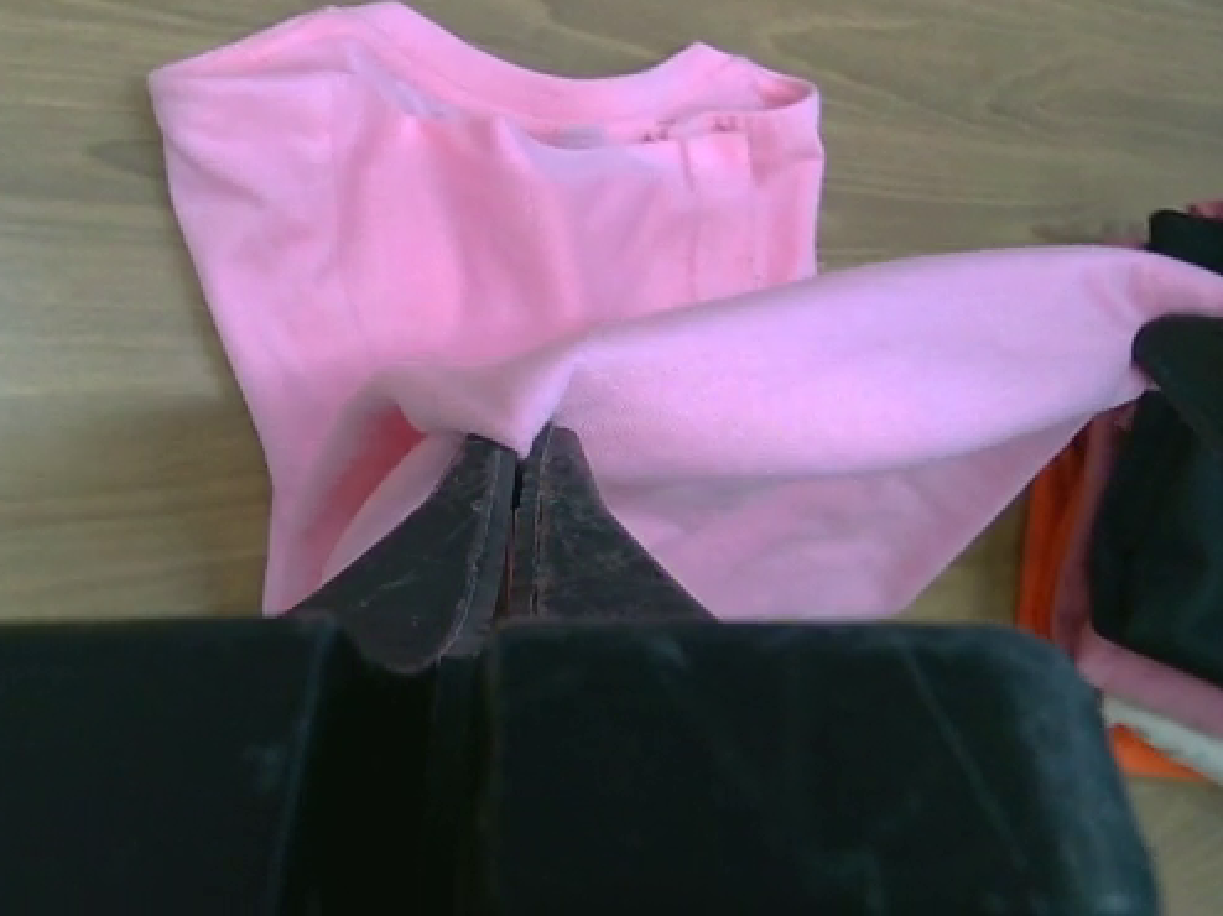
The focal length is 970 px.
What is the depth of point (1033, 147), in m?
0.471
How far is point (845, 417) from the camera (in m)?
0.186
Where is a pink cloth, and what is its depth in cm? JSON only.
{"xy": [446, 241], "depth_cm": 30.6}
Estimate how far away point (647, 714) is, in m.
0.032
